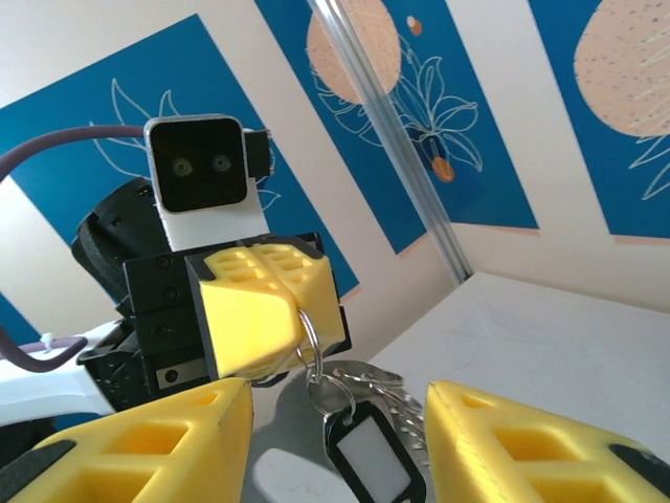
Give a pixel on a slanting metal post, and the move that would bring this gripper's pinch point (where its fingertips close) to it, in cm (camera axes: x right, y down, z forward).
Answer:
(375, 115), offset (8.9, -32.2, 77.9)

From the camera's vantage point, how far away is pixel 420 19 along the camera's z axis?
659mm

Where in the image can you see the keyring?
[310, 337]

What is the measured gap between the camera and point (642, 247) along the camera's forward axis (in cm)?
56.6

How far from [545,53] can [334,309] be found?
0.53 metres

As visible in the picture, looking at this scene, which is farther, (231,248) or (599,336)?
(599,336)

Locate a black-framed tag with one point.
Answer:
[374,463]

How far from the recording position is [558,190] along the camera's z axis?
0.63m

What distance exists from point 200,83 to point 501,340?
71.0cm

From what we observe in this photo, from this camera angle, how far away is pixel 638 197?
52.9 centimetres

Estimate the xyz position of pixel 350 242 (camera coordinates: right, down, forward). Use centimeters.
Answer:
(3.8, -1.9, 89.6)

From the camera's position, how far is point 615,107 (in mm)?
489

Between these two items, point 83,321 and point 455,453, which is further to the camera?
point 83,321

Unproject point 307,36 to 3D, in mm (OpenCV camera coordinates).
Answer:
(-51, -426, 809)

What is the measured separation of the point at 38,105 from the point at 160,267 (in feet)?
2.18

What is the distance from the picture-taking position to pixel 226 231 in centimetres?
20.5

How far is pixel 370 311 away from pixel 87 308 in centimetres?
56.0

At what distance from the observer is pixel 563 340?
644 mm

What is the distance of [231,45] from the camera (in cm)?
76.1

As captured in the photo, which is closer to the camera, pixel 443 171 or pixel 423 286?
pixel 443 171
